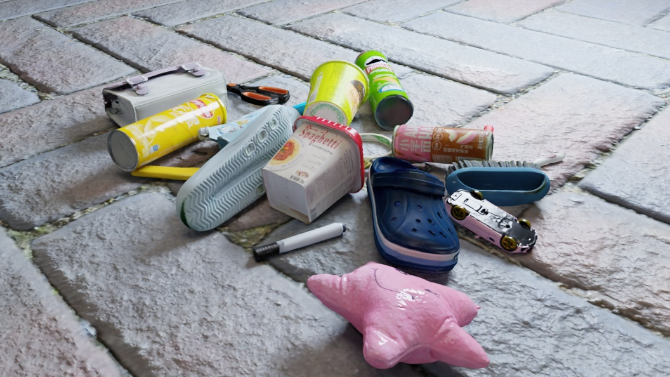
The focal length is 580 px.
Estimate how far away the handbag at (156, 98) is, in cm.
109.8
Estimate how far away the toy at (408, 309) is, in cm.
61.0
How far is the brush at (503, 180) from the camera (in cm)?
82.1
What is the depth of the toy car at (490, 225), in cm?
76.6
